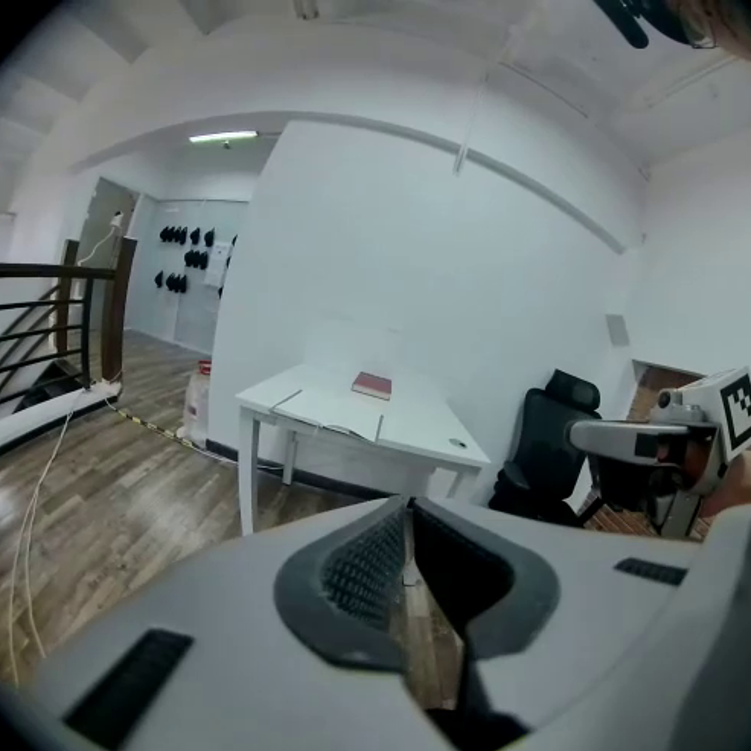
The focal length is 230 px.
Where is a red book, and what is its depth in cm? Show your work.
Position in the image: (372, 386)
Endpoints: (354, 380), (391, 390)
Apparent span = √((391 − 354)² + (390 − 380)²) = 38 px
Physical span ≈ 16.7 cm
Distance = focal length × physical span / apparent span = 230 × 16.7 / 38 = 101.1 cm
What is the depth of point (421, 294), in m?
1.09
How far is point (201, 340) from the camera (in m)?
2.84
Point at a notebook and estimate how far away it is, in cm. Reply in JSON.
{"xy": [326, 410], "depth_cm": 67.6}
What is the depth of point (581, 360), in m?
1.25
